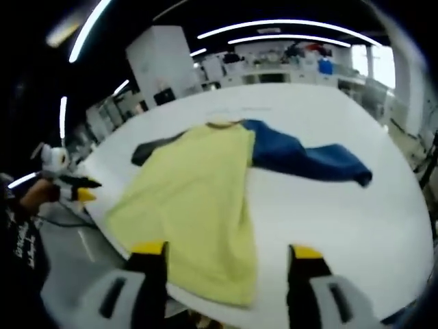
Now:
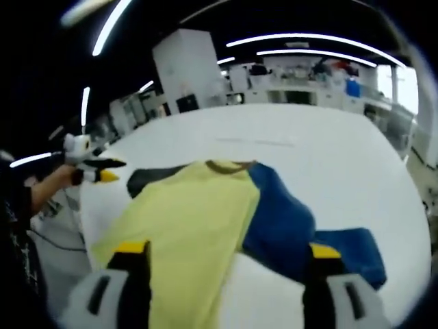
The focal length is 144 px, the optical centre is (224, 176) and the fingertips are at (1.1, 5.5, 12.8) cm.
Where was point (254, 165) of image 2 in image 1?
[244, 121]
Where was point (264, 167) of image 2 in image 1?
[253, 121]
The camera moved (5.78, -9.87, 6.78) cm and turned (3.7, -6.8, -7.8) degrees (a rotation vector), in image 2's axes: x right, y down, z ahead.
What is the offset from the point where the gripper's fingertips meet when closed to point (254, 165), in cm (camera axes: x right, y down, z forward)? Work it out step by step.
Match in image 1: (244, 121)
Lens distortion: too large to triangulate
Depth ≈ 31.7 cm
Right of the camera = (x - centre x) · depth / focal length = (254 - 224) · 31.7 / 144 = 6.6 cm
Down from the camera = (y - centre y) · depth / focal length = (165 - 176) · 31.7 / 144 = -2.4 cm
Offset = (right, down, depth) - fingertips = (6.6, -2.4, 31.7) - (1.1, 5.5, 12.8) = (5.5, -7.9, 18.9) cm
Would the fingertips close on that exact spot? no
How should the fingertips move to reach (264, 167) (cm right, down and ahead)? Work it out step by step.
Match in image 1: (253, 121)
Lens distortion: too large to triangulate
Depth ≈ 30.1 cm
Right of the camera = (x - centre x) · depth / focal length = (264 - 224) · 30.1 / 144 = 8.4 cm
Down from the camera = (y - centre y) · depth / focal length = (167 - 176) · 30.1 / 144 = -1.9 cm
Offset = (right, down, depth) - fingertips = (8.4, -1.9, 30.1) - (1.1, 5.5, 12.8) = (7.3, -7.4, 17.3) cm
Would the fingertips close on that exact spot? no
